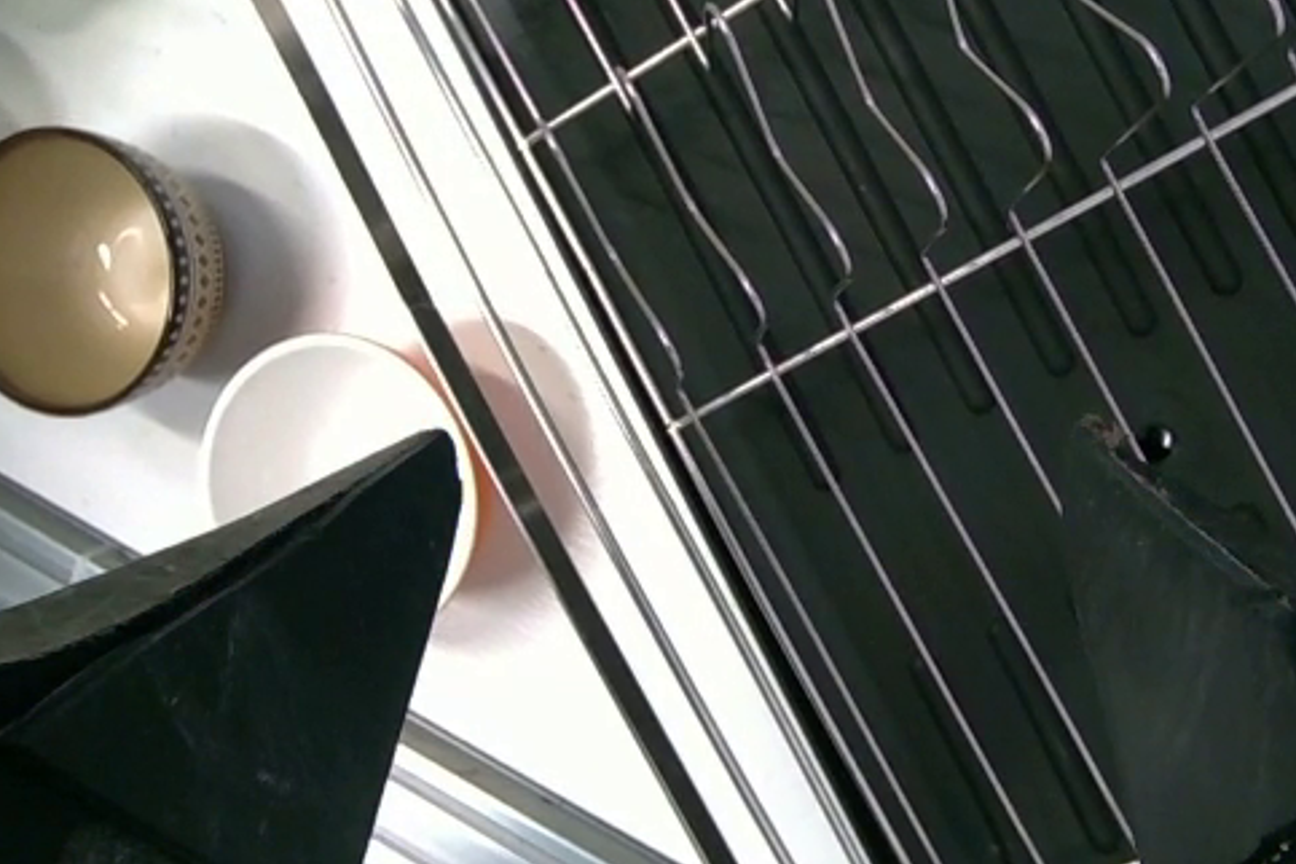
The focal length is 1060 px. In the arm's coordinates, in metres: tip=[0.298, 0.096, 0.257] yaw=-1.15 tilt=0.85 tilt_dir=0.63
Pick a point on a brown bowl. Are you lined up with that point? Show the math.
Brown bowl: pixel (68, 266)
Where the gripper would land if lowered vertically: (922, 353)
Error right in the picture: about -0.367 m
Error up in the picture: about 0.029 m
Picture right, in the arm's axes = (cos(yaw), sin(yaw)) = (cos(-1.15), sin(-1.15)) = (0.408, -0.913)
Picture up, in the arm's axes = (-sin(yaw), cos(yaw)) = (0.913, 0.408)
Move = error right * picture right + error up * picture up = -0.367 * (0.408, -0.913) + 0.029 * (0.913, 0.408) = (-0.123, 0.347) m
New position = tip + move = (0.298, 0.096) + (-0.123, 0.347) = (0.175, 0.443) m
Length of the move = sqrt((-0.123)^2 + 0.347^2) = 0.368 m
Lined up (within 0.02 m)? 0.368 >= 0.02, so no
